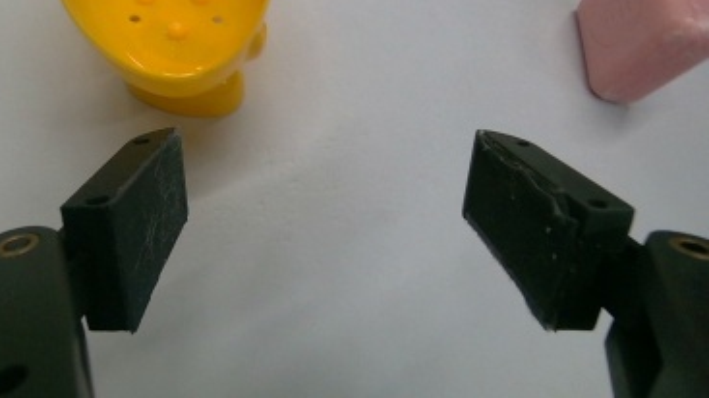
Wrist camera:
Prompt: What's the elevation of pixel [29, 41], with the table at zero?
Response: 0.000 metres.

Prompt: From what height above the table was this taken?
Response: 0.153 metres.

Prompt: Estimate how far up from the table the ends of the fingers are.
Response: 0.062 metres.

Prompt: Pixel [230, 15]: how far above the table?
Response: 0.028 metres.

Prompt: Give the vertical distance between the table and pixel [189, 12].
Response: 0.025 metres.

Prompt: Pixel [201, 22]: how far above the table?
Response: 0.025 metres.

